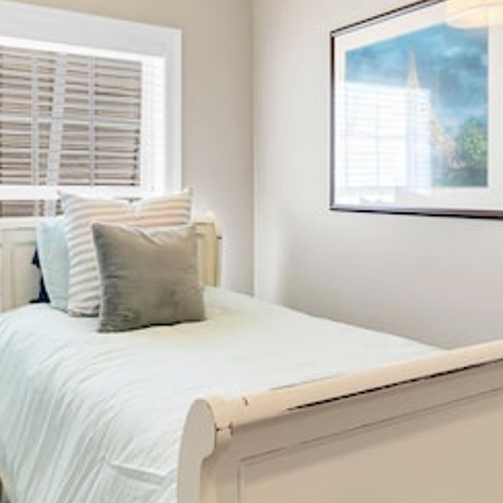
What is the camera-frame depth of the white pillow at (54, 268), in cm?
248.6
